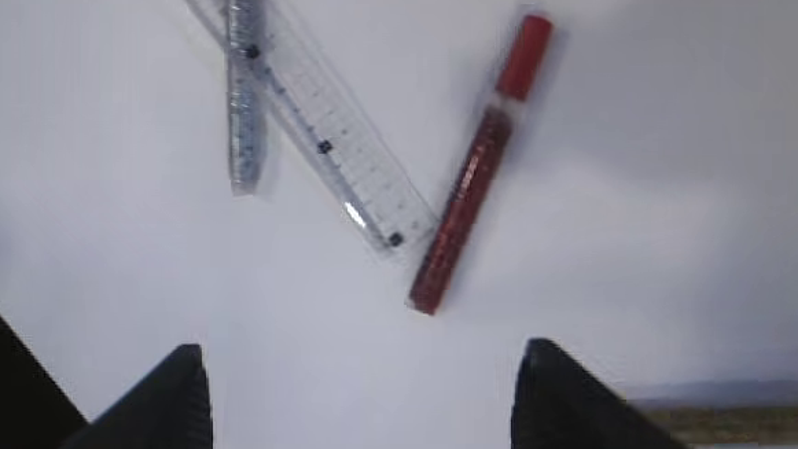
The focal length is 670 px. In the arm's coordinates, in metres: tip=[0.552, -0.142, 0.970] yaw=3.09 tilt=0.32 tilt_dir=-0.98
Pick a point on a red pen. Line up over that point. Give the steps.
Red pen: at (473, 184)
Spot straight below the gripper: (430, 209)
Error right in the picture ~ 0.018 m
Error up in the picture ~ 0.012 m
Picture right, in the arm's axes = (cos(yaw), sin(yaw)) = (cos(3.09), sin(3.09)) = (-0.999, 0.052)
Picture up, in the arm's axes = (-sin(yaw), cos(yaw)) = (-0.052, -0.999)
Move = error right * picture right + error up * picture up = 0.018 * (-0.999, 0.052) + 0.012 * (-0.052, -0.999) = (-0.019, -0.011) m
Goal = tip + move = (0.552, -0.142) + (-0.019, -0.011) = (0.533, -0.153) m
Distance to move = sqrt((-0.019)**2 + (-0.011)**2) = 0.022 m
Already lined up (within 0.02 m)? 0.022 >= 0.02, so no
